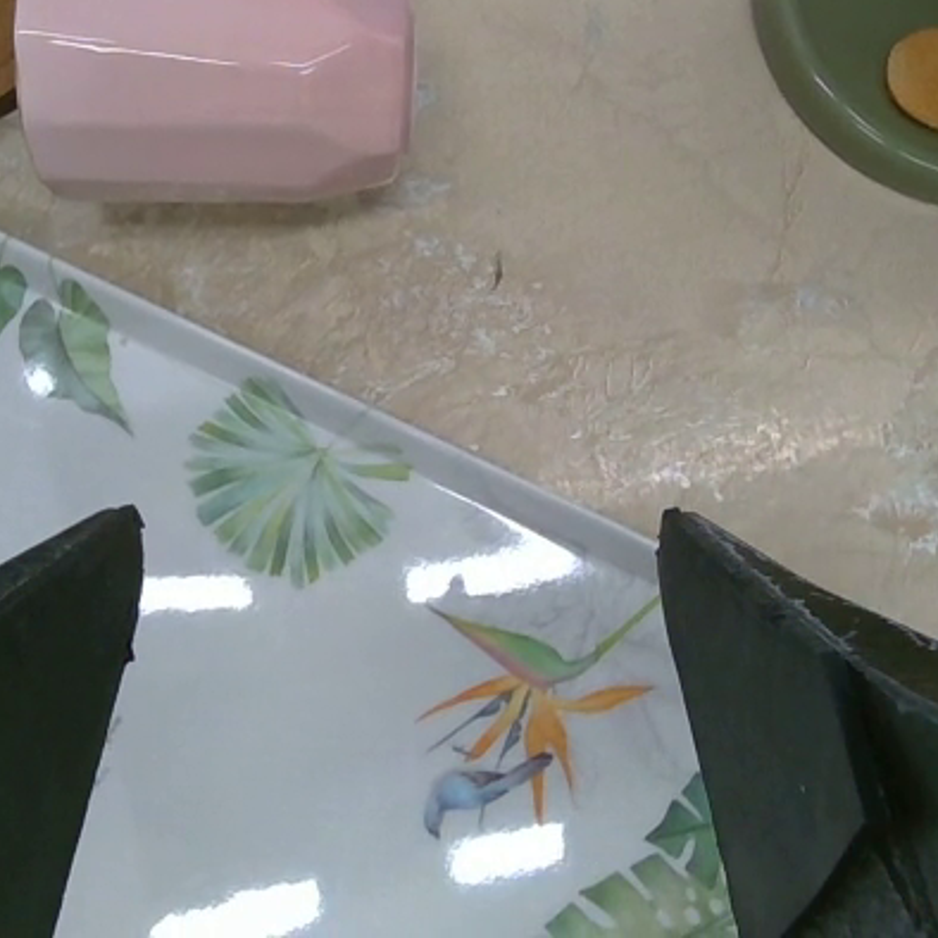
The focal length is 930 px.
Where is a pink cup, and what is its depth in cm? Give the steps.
Location: (191, 67)
Edges: (17, 63), (413, 63)
Size in pixels = 413 - 17 = 396 px
Real size: about 11.1 cm
Depth = focal length * real size / size in pixels = 930 * 11.1 / 396 = 26.1 cm
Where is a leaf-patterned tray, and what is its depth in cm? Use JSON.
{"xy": [398, 722], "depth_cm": 29.5}
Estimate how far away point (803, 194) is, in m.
0.344
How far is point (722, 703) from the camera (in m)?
0.115
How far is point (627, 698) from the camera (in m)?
0.302
